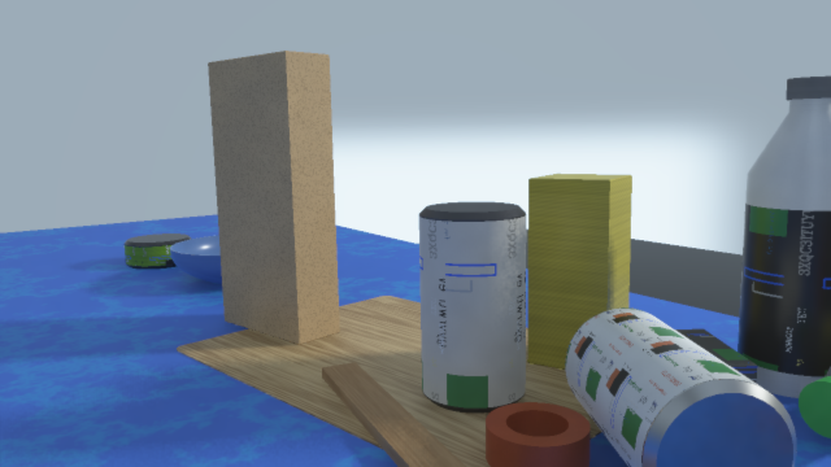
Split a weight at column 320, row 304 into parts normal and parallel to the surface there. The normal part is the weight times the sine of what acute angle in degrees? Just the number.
0
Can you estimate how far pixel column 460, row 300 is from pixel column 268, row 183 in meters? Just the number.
0.224
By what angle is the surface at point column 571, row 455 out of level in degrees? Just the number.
90
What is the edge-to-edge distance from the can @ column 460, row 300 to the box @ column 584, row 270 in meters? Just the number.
0.039
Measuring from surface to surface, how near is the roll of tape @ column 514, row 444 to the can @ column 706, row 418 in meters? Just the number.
0.003
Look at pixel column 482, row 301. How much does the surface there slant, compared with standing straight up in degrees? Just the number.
0
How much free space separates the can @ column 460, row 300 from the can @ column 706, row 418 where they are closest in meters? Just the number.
0.031
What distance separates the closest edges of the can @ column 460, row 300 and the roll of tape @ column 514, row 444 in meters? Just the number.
0.030
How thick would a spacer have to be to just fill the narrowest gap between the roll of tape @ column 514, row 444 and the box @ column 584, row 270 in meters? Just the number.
0.103
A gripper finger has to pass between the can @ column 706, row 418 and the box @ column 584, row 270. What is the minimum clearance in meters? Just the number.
0.058
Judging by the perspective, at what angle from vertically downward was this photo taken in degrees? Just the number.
81
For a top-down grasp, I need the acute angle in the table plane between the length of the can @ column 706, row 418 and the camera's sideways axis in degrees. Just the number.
86
